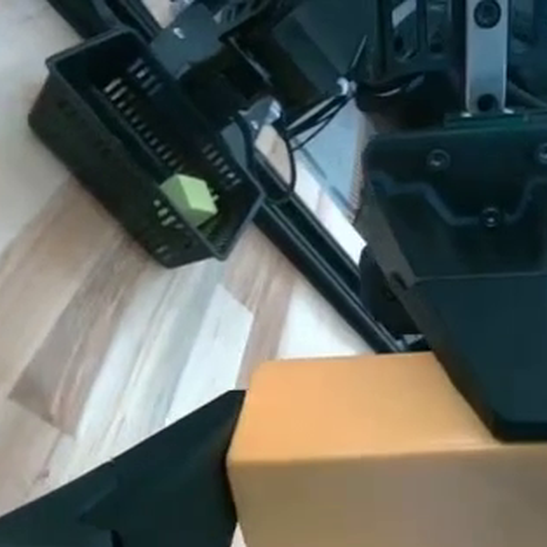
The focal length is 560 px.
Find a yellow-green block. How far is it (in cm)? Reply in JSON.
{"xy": [190, 185], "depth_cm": 41.8}
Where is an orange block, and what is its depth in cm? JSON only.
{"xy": [384, 490], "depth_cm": 8.9}
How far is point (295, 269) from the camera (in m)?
0.57
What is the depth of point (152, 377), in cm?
35.8
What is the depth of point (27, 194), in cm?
33.0
